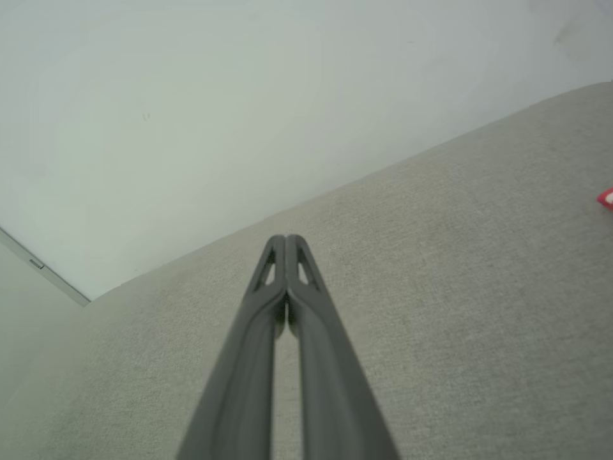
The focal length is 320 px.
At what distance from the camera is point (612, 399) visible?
16.8 centimetres

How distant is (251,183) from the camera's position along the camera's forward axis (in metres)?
0.712

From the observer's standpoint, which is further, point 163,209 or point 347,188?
point 163,209

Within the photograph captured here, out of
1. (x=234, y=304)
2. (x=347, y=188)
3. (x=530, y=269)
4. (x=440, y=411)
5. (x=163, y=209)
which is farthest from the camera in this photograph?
(x=163, y=209)

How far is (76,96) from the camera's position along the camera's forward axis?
0.624 metres

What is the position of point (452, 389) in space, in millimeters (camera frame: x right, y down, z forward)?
(93, 102, 205)

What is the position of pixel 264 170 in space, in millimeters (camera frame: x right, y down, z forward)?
(-96, -133, 693)

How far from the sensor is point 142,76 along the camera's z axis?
1.953 ft

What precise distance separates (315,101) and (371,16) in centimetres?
16.5

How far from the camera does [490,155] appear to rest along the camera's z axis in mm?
373

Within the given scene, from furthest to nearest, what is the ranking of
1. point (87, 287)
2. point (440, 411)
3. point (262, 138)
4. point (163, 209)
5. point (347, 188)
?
point (87, 287) > point (163, 209) > point (262, 138) > point (347, 188) > point (440, 411)

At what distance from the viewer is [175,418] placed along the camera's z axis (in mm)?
285

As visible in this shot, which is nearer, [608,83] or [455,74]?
[608,83]

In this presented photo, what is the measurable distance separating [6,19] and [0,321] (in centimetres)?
78.0

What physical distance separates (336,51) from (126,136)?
1.594 feet

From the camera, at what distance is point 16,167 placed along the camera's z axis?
736 millimetres

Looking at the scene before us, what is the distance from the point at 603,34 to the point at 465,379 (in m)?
0.647

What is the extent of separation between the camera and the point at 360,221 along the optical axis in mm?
387

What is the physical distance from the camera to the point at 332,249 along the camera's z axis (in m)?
0.368

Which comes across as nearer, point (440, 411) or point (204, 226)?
point (440, 411)

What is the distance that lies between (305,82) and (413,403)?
550 millimetres

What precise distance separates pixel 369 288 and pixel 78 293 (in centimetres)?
112.3

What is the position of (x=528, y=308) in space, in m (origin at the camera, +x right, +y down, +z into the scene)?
(0.151, 0.053, 0.220)
